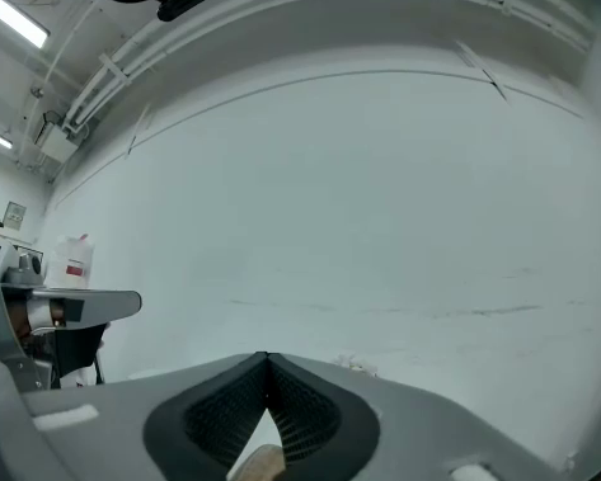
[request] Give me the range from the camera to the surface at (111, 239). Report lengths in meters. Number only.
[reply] 0.831
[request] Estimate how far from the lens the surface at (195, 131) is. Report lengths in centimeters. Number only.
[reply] 90.6
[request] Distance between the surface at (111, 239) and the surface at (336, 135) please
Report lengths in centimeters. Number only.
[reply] 132.5
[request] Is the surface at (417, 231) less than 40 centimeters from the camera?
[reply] No
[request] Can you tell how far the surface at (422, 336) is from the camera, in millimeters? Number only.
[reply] 428
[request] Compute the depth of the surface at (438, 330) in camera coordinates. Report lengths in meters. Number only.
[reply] 0.424
